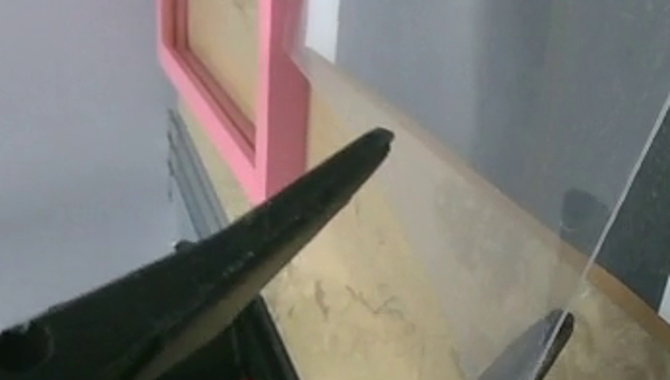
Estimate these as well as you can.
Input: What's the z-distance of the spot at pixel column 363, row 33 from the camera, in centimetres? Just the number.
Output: 34.3
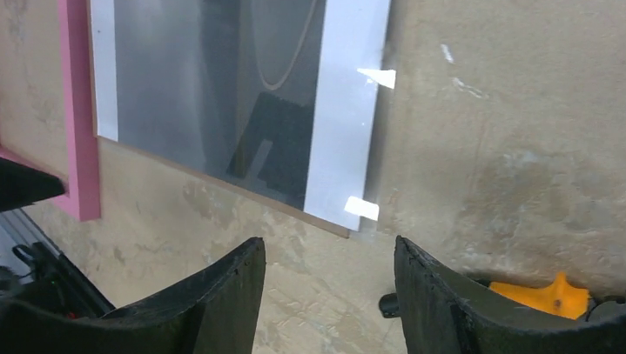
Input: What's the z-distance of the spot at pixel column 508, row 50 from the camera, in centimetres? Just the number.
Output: 15.0
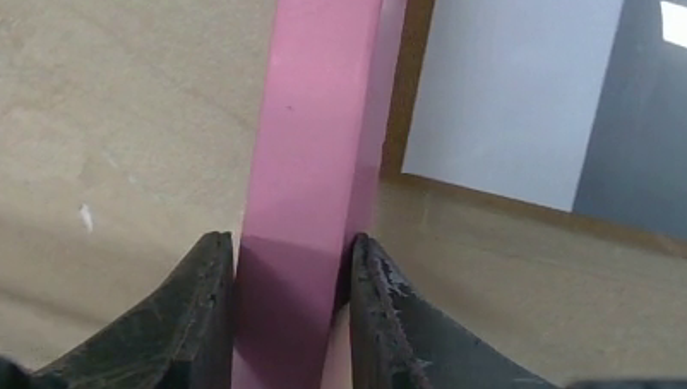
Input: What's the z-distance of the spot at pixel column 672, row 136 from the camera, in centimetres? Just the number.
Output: 15.5
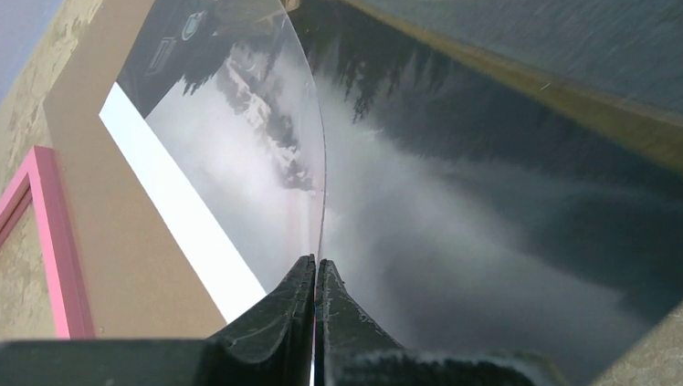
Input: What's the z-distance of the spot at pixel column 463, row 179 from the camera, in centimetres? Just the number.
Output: 17.2
